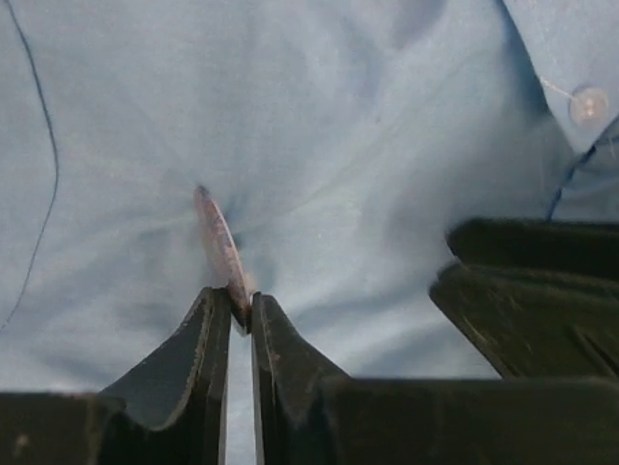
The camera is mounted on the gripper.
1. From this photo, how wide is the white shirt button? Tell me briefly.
roughly 10 mm
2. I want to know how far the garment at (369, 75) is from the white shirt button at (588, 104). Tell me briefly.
Estimated: 62 mm.
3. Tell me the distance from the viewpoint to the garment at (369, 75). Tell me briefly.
Somewhere near 150 mm.
